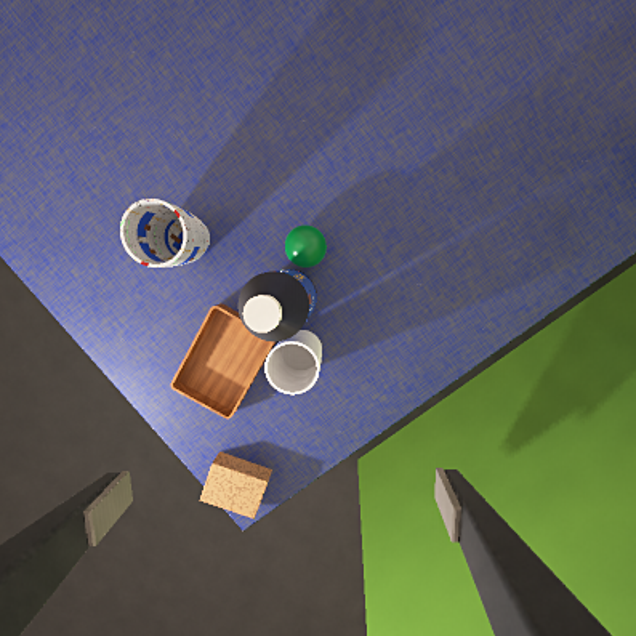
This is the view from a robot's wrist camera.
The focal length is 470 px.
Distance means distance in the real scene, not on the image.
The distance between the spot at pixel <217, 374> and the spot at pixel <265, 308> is 0.24 metres.
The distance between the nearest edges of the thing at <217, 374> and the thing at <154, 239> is 0.05 metres.
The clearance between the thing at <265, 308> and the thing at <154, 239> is 0.07 metres.
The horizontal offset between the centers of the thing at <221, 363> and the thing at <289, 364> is 0.09 metres.
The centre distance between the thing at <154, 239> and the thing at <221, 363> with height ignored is 0.15 metres.
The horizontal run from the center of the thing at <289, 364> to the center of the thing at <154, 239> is 0.19 metres.
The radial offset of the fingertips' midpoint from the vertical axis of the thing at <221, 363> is 0.15 metres.
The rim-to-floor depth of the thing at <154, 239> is 0.10 metres.
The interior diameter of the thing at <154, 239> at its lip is 0.06 metres.
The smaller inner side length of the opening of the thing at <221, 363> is 0.08 metres.
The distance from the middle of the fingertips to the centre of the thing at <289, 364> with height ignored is 0.06 metres.
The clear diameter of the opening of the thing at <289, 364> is 0.05 metres.
